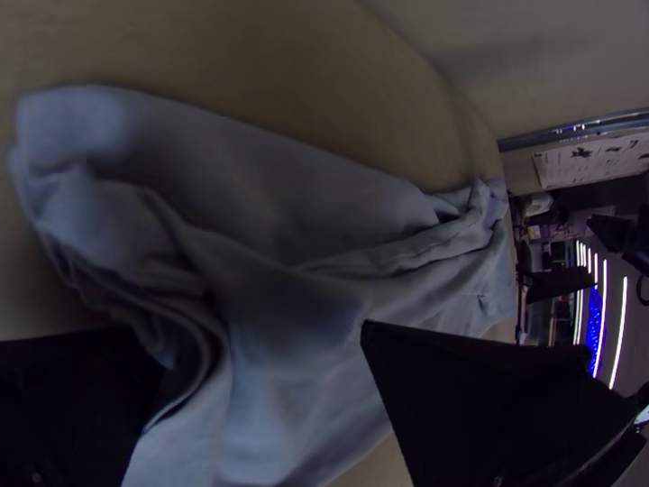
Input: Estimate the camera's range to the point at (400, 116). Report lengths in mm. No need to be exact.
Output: 289mm
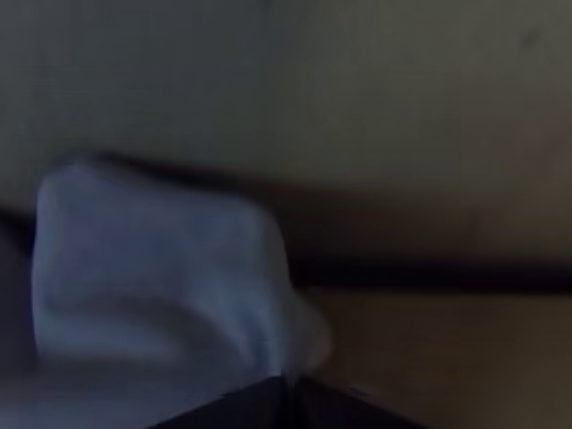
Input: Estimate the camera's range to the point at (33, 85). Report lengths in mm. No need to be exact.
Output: 131mm
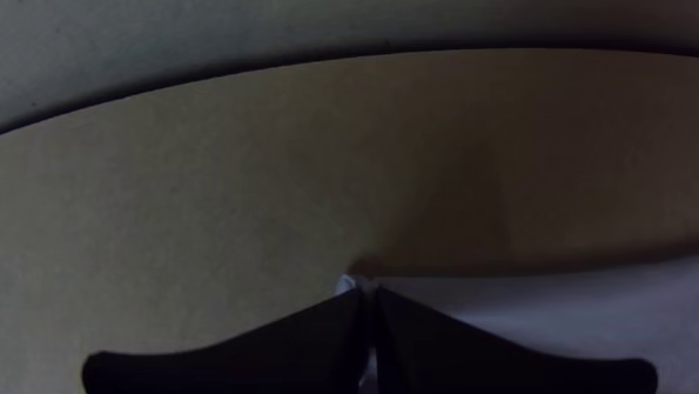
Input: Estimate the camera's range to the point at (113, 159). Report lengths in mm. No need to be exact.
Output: 142mm
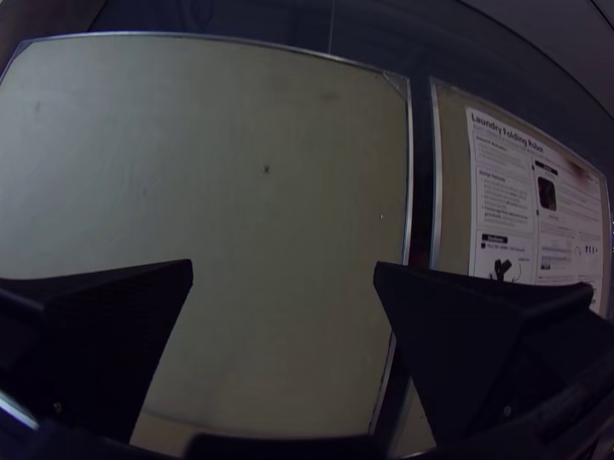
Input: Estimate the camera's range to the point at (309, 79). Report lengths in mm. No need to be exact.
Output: 737mm
